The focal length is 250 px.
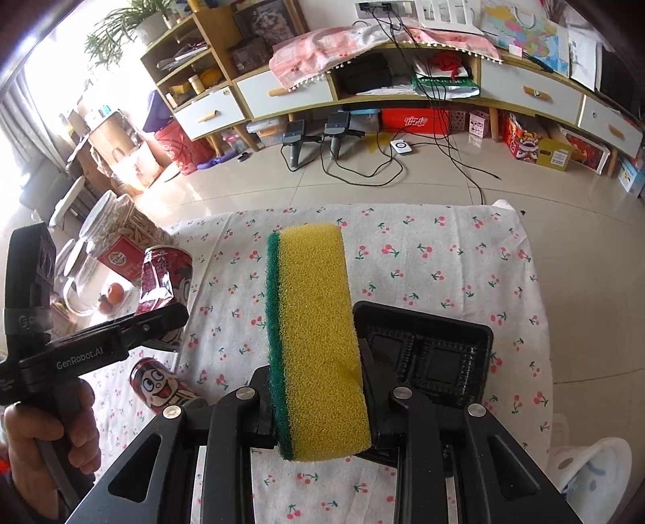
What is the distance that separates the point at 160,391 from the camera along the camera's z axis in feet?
0.598

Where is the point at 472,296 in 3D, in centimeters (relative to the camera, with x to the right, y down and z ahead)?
(13.4, 1.2, 19.7)

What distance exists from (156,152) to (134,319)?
1.906 m

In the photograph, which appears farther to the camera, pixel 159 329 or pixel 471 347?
pixel 471 347

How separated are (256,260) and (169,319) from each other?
0.492 feet

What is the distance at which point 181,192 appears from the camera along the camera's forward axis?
1157 mm

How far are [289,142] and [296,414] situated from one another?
98.6cm

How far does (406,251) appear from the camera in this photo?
237mm

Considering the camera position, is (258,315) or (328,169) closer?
(258,315)

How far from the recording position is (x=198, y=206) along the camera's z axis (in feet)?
3.326

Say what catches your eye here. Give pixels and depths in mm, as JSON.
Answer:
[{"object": "black plastic tray", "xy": [427, 355], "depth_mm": 184}, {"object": "yellow-and-green sponge", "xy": [319, 335], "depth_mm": 80}]

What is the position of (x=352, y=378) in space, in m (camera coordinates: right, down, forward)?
(0.009, 0.030, 0.075)

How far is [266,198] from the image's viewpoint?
864 millimetres

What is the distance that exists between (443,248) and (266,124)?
1024 millimetres

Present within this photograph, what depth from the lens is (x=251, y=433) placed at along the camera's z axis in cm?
6.3

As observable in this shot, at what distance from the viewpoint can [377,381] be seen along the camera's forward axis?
0.084m

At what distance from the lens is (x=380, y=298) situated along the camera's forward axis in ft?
0.730

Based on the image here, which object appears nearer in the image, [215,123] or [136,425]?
[136,425]
